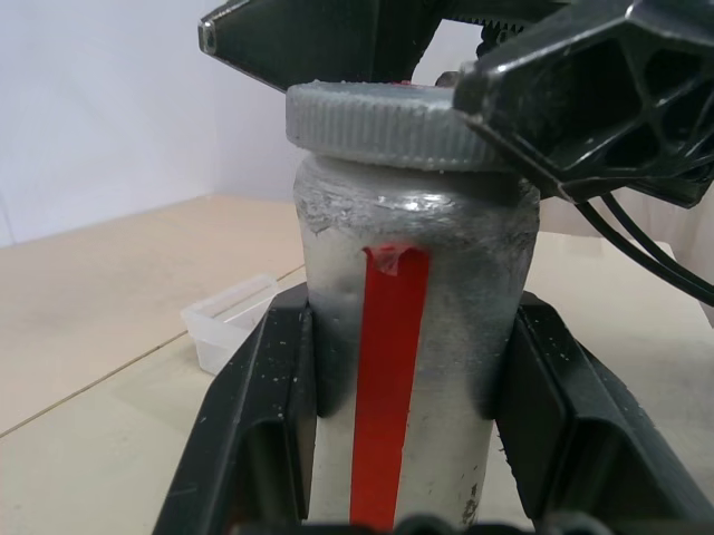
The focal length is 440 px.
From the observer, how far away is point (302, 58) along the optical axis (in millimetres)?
95

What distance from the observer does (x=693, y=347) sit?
0.32m

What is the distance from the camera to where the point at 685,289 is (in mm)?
190

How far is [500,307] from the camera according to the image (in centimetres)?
6.9

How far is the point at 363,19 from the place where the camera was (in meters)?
0.10

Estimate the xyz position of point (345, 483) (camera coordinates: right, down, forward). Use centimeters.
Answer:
(-0.2, 4.3, 8.7)

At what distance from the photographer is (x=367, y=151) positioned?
0.06 m

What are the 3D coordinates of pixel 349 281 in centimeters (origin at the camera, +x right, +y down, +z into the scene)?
(-0.1, 0.2, 6.8)

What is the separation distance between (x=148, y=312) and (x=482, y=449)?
36.2 centimetres

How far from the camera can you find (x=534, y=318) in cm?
7.7

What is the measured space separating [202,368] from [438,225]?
28.2cm

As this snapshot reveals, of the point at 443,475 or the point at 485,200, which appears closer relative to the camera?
the point at 485,200

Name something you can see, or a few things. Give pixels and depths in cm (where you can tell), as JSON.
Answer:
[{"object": "box", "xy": [229, 324]}, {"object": "jar", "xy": [406, 367], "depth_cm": 7.0}]

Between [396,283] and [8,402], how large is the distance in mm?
312

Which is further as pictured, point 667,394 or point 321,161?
point 667,394

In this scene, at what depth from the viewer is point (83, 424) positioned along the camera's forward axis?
25.2cm
